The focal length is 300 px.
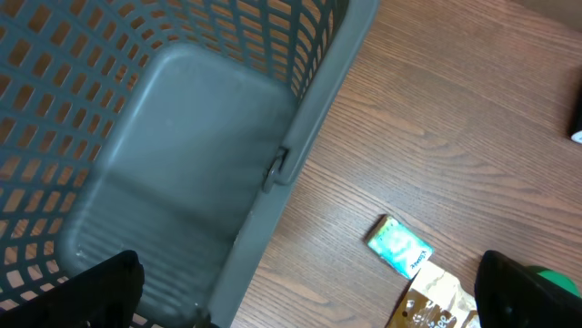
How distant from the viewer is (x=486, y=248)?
0.418 meters

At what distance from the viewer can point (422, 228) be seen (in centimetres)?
42.3

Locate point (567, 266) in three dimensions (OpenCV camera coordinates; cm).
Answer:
(38.8, 14.3, 41.2)

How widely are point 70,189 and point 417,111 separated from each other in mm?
495

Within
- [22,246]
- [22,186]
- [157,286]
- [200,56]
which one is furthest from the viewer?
[200,56]

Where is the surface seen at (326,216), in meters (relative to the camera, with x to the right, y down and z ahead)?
(0.051, 0.074, 0.429)

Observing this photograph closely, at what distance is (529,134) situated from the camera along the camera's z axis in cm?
43.5

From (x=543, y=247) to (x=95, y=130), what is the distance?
637mm

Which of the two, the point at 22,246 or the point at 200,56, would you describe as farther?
the point at 200,56

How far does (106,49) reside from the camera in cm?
34.1

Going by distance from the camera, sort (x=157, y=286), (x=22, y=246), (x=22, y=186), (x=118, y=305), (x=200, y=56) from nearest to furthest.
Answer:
(x=118, y=305) < (x=22, y=186) < (x=22, y=246) < (x=157, y=286) < (x=200, y=56)

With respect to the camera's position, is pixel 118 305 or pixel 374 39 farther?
pixel 374 39

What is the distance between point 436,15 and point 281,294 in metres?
0.486

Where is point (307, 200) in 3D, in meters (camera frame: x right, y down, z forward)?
(0.023, 0.052, 0.432)

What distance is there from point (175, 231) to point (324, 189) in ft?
0.716

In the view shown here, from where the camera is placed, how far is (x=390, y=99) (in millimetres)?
446

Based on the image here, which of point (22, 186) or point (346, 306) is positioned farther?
point (346, 306)

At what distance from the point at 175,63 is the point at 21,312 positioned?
16.99 inches

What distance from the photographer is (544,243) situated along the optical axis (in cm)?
41.6

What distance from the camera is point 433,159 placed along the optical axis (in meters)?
0.434

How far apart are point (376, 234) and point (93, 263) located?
15.44 inches

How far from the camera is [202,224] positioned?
0.410 meters

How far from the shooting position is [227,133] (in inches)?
16.70
